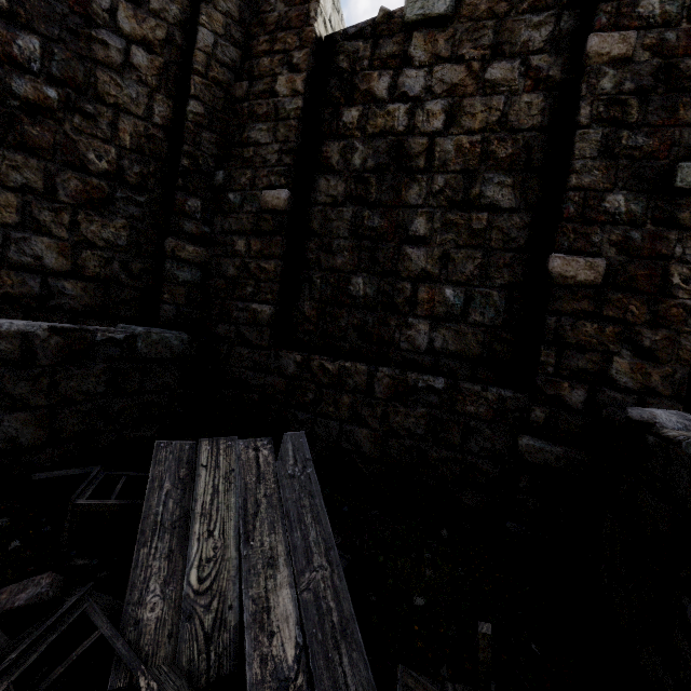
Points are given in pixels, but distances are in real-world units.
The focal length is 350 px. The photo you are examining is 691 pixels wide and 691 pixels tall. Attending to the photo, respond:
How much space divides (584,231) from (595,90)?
4.88 feet

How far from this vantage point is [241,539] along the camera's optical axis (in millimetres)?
2684

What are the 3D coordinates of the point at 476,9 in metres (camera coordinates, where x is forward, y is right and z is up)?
(4.41, 1.67, 4.29)

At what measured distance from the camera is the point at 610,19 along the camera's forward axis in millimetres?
3615

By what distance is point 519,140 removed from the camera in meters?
4.18

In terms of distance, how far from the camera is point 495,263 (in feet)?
14.0

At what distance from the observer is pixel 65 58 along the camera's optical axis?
439 cm

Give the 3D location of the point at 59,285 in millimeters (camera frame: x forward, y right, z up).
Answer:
(4652, -3845, 807)

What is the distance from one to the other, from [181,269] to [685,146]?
611 cm

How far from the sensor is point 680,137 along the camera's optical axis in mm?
3396

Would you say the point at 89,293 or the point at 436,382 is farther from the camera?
the point at 89,293

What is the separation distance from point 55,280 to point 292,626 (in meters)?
5.03

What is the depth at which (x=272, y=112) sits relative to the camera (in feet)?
16.5

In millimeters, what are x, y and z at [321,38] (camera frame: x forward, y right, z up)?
(5066, -356, 4504)

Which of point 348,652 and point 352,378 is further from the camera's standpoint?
point 352,378

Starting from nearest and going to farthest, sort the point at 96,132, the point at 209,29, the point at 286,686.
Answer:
the point at 286,686 < the point at 96,132 < the point at 209,29

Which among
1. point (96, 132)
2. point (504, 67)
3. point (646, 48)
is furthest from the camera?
point (96, 132)

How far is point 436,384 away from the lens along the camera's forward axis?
4.23 m

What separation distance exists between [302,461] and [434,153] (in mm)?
4132

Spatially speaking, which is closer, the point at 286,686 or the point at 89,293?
the point at 286,686

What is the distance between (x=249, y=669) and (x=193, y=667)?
0.33m

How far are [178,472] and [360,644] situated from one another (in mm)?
1993

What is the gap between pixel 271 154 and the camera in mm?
5035
